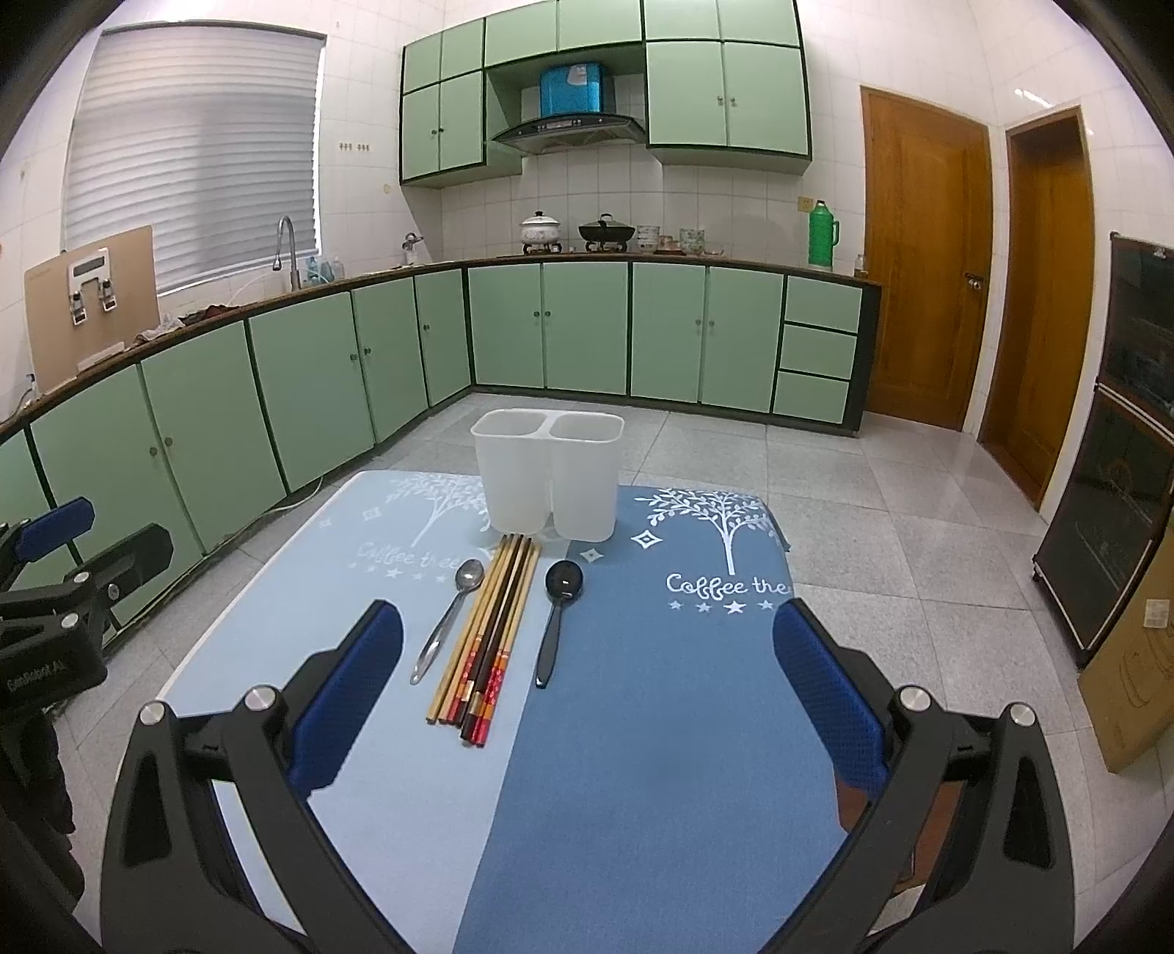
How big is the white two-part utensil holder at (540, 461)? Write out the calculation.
Actual size ≈ 14.3 cm
Opposite edges: (479, 466), (617, 479)
Apparent size = √((617 - 479)² + (479 - 466)²) = 139 px
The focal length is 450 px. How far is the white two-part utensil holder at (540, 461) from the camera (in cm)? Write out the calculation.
Depth = focal length · actual size / apparent size = 450 · 14.3 / 139 = 46.3 cm
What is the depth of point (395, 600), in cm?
39.6
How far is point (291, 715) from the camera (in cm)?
6.1
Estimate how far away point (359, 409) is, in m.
1.69
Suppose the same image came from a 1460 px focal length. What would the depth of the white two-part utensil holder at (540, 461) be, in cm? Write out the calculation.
Depth = focal length · actual size / apparent size = 1460 · 14.3 / 139 = 150.2 cm
